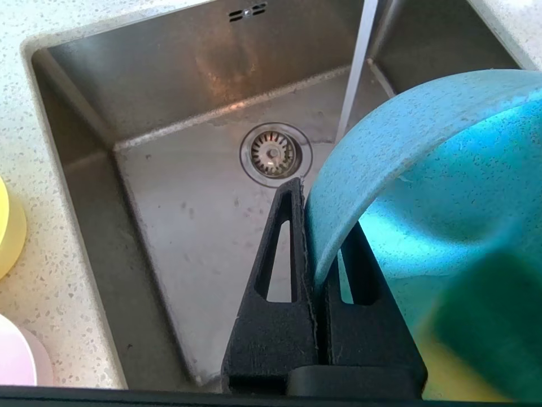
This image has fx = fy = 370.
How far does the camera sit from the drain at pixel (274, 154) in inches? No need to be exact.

24 in

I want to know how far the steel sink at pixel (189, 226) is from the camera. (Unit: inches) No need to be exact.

22 in

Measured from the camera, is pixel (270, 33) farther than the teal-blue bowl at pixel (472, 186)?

yes

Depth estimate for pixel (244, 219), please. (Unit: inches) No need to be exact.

22 in

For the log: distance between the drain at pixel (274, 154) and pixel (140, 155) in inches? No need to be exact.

9 in

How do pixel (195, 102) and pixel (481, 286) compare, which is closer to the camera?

pixel (481, 286)

